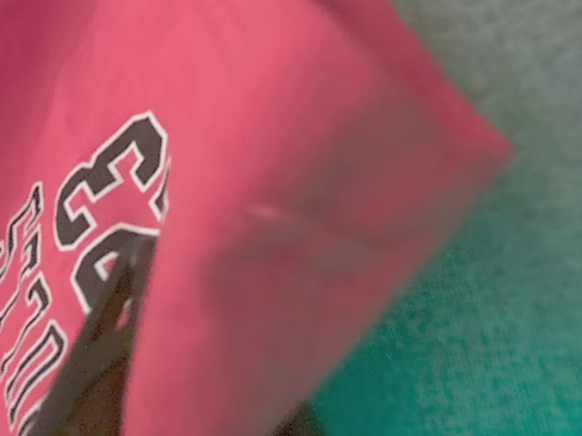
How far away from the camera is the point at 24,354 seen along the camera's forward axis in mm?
105

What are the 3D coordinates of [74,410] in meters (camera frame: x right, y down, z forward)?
(-0.025, 0.022, 0.065)

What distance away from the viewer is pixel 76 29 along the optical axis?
121 millimetres

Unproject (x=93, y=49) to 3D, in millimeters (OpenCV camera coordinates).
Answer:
(-41, -35, 117)

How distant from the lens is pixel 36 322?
4.15 inches

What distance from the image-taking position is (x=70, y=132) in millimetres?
115

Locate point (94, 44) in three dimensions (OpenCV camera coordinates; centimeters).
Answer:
(-4.1, -3.7, 11.8)

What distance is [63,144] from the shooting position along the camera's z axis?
11.6cm

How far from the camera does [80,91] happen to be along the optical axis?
0.384 feet

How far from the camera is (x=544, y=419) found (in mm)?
81

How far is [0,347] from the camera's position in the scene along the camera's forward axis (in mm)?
111

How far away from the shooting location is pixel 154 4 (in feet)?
0.364
